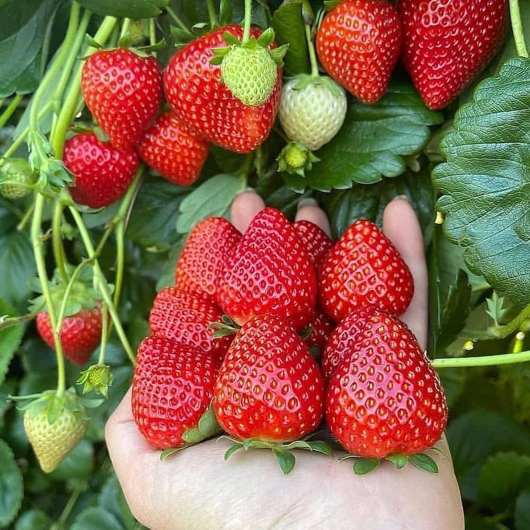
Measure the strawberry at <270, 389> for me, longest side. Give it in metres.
About 0.047 metres.

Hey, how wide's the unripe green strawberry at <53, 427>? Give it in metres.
About 0.021 metres.

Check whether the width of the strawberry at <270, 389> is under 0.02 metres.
No.

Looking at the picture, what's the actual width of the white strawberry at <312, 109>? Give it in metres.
About 0.023 metres.

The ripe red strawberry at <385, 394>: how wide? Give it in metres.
About 0.034 metres.

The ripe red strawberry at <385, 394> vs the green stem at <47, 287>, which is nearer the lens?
The ripe red strawberry.

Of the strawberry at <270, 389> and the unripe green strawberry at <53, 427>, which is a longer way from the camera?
The unripe green strawberry.

